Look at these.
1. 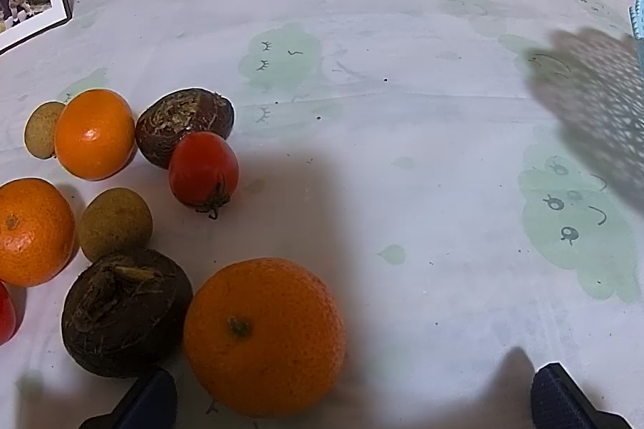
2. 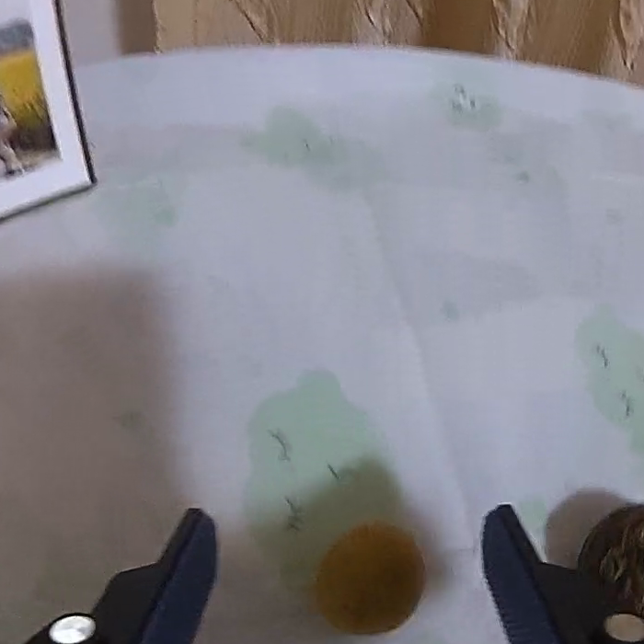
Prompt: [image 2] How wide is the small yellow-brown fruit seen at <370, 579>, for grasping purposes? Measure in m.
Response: 0.026 m

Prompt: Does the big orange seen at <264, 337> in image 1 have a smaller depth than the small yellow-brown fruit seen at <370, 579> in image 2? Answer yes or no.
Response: yes

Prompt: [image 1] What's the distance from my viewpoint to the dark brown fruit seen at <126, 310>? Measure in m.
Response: 0.105 m

